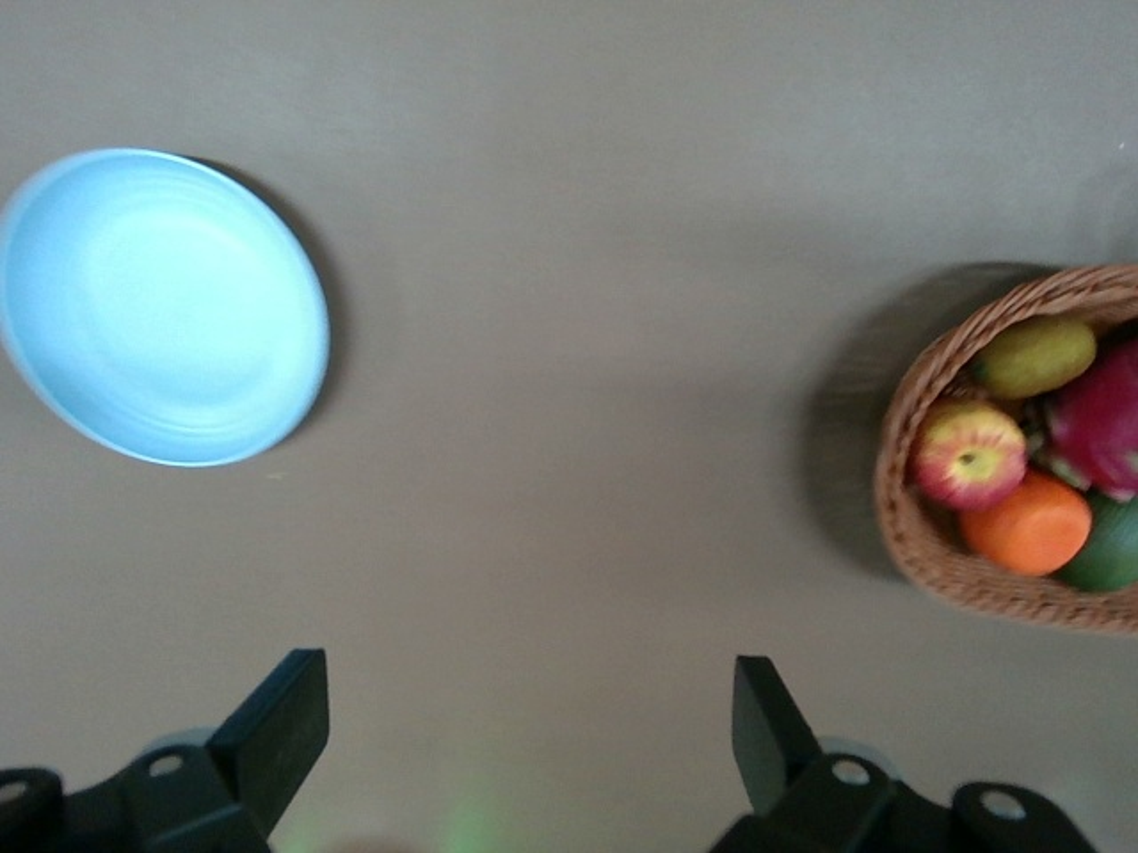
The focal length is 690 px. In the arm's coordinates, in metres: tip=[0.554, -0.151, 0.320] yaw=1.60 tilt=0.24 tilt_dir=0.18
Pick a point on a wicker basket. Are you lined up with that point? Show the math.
Wicker basket: pixel (1099, 294)
Where the gripper would land: (541, 374)
Offset right in the picture ≈ 0.330 m
Offset up in the picture ≈ 0.056 m
Picture right, in the arm's axes = (cos(yaw), sin(yaw)) = (cos(1.60), sin(1.60)) = (-0.029, 1.000)
Picture up, in the arm's axes = (-sin(yaw), cos(yaw)) = (-1.000, -0.029)
Move = offset right * picture right + offset up * picture up = 0.330 * (-0.029, 1.000) + 0.056 * (-1.000, -0.029) = (-0.066, 0.328) m
New position = tip + move = (0.554, -0.151) + (-0.066, 0.328) = (0.488, 0.177) m
Length of the move = sqrt((-0.066)^2 + 0.328^2) = 0.335 m
Lined up (within 0.02 m)? 0.335 >= 0.02, so no
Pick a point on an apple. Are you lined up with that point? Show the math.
Apple: pixel (969, 448)
Where the gripper would land: (541, 374)
Offset right in the picture ≈ 0.266 m
Offset up in the picture ≈ -0.037 m
Picture right, in the arm's axes = (cos(yaw), sin(yaw)) = (cos(1.60), sin(1.60)) = (-0.029, 1.000)
Picture up, in the arm's axes = (-sin(yaw), cos(yaw)) = (-1.000, -0.029)
Move = offset right * picture right + offset up * picture up = 0.266 * (-0.029, 1.000) + (-0.037) * (-1.000, -0.029) = (0.029, 0.267) m
New position = tip + move = (0.554, -0.151) + (0.029, 0.267) = (0.583, 0.116) m
Length of the move = sqrt(0.029^2 + 0.267^2) = 0.269 m
Lined up (within 0.02 m)? 0.269 >= 0.02, so no
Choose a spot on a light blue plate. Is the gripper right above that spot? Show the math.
Light blue plate: pixel (164, 311)
Where the gripper would land: (541, 374)
Offset right in the picture ≈ -0.243 m
Offset up in the picture ≈ 0.049 m
Picture right, in the arm's axes = (cos(yaw), sin(yaw)) = (cos(1.60), sin(1.60)) = (-0.029, 1.000)
Picture up, in the arm's axes = (-sin(yaw), cos(yaw)) = (-1.000, -0.029)
Move = offset right * picture right + offset up * picture up = -0.243 * (-0.029, 1.000) + 0.049 * (-1.000, -0.029) = (-0.042, -0.244) m
New position = tip + move = (0.554, -0.151) + (-0.042, -0.244) = (0.512, -0.395) m
Length of the move = sqrt((-0.042)^2 + (-0.244)^2) = 0.248 m
Lined up (within 0.02 m)? 0.248 >= 0.02, so no
